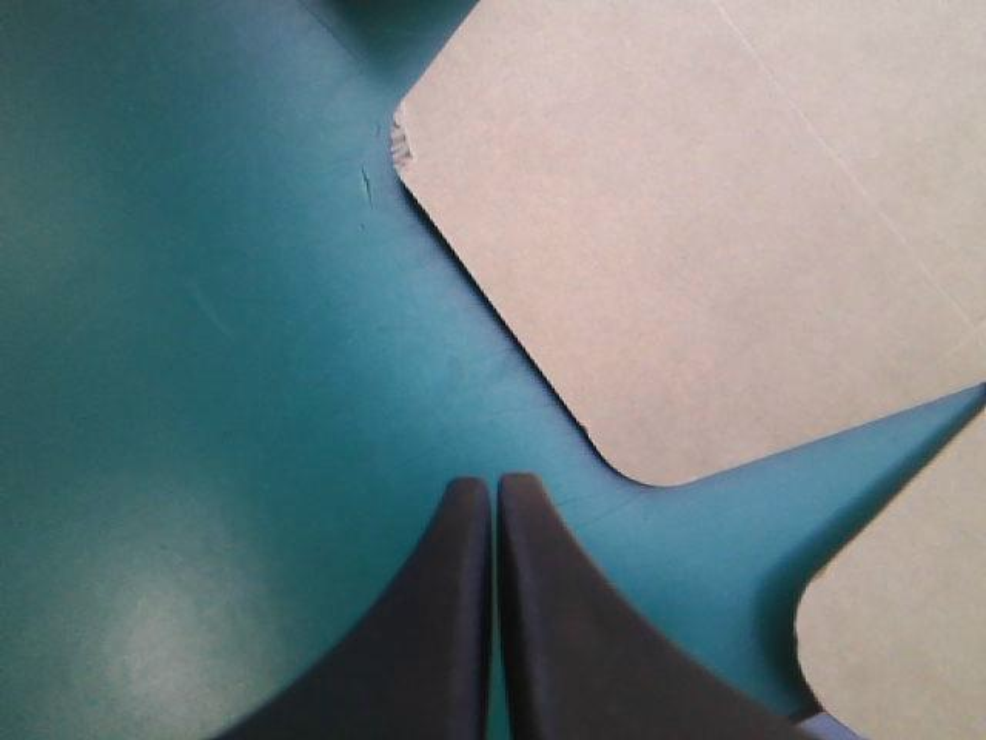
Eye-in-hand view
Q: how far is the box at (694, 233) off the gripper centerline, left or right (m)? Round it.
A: right: 0.06
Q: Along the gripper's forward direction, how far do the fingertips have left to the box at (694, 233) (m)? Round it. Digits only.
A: 0.10
